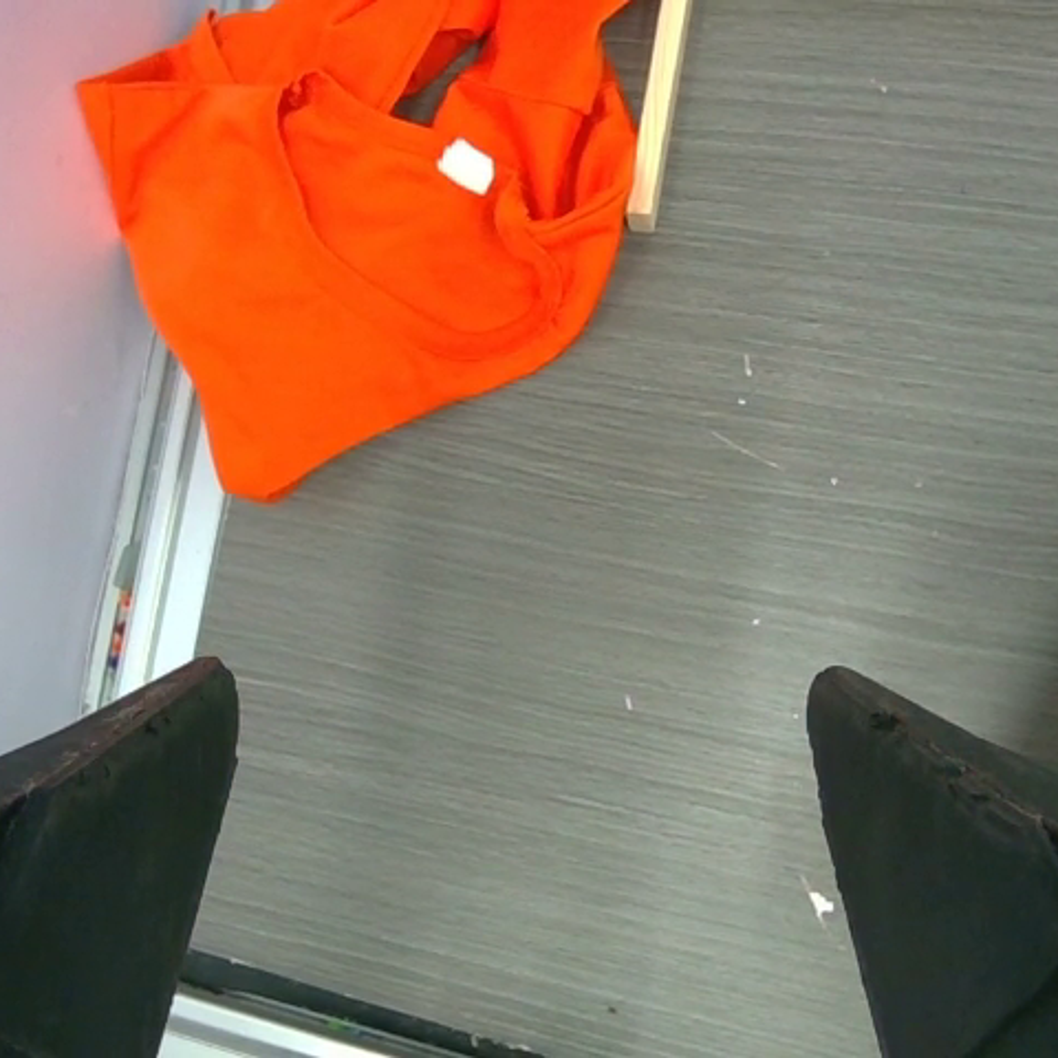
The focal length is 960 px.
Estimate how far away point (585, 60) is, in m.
0.439
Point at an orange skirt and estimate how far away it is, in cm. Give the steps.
Location: (353, 245)
Endpoints: (145, 300), (623, 95)
Span in the image = √((623 − 145)² + (300 − 95)²) = 520 px
True span ≈ 25.6 cm
Distance from the camera = focal length × true span / span in the image = 960 × 25.6 / 520 = 47.3 cm
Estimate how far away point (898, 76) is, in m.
0.445
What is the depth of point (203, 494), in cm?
50.2
